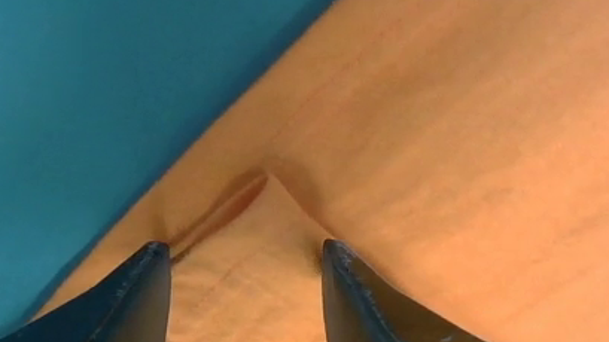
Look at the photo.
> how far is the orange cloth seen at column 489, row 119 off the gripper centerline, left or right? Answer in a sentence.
Taken left-right from the claw, the orange cloth seen at column 489, row 119 is located 62 millimeters to the right.
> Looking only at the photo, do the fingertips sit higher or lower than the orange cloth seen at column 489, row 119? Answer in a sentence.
The fingertips are lower in the photo.
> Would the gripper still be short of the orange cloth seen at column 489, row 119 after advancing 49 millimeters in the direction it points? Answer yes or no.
No
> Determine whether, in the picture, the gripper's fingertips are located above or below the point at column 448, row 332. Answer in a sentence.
In the picture, the gripper's fingertips are above the point at column 448, row 332.
